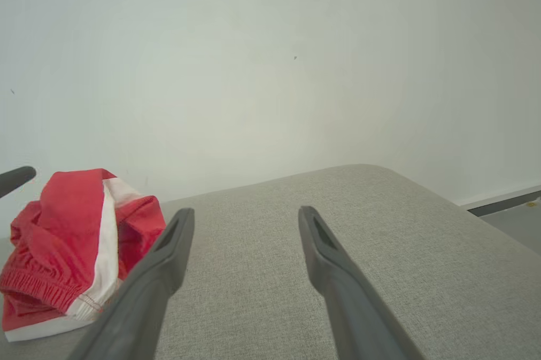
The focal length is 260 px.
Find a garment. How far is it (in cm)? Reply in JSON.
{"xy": [85, 232], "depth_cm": 22.7}
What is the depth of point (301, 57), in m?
0.549
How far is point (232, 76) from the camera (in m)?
0.548
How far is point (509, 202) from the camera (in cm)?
75.8
